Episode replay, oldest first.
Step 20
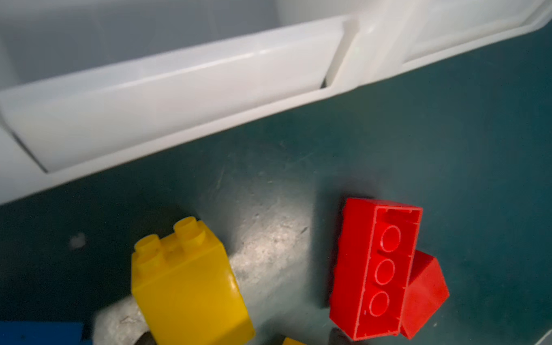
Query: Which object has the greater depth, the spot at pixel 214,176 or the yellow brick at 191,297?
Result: The spot at pixel 214,176 is more distant.
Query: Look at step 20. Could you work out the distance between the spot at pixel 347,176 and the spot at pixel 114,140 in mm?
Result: It comes to 120 mm.
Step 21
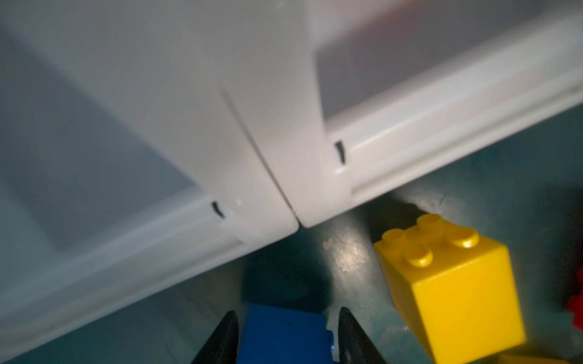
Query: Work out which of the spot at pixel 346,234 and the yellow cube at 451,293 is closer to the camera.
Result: The yellow cube at 451,293 is closer.
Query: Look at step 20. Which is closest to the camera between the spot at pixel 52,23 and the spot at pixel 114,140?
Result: the spot at pixel 114,140
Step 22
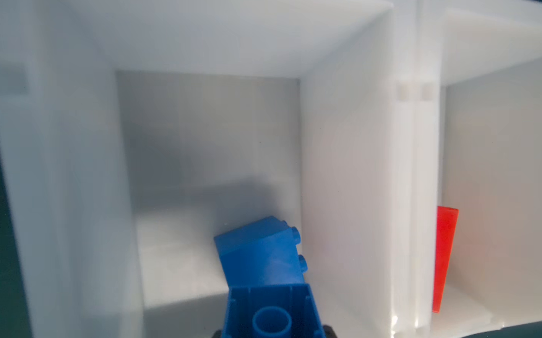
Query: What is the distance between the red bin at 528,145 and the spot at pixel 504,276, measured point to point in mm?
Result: 80 mm
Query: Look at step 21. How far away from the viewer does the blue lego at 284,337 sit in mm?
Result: About 91 mm from the camera.
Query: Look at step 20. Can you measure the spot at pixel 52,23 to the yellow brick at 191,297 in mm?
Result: Somewhere around 96 mm.
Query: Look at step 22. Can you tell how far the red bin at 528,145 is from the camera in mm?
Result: About 151 mm from the camera.
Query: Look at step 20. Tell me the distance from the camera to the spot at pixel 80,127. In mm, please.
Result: Somewhere near 55 mm.
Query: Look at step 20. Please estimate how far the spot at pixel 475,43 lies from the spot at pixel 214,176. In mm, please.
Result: roughly 125 mm
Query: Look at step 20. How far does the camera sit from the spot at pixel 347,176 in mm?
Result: Looks like 154 mm.
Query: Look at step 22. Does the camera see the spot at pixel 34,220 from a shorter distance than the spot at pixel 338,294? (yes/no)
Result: yes
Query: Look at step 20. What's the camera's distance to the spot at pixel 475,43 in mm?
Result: Roughly 130 mm.
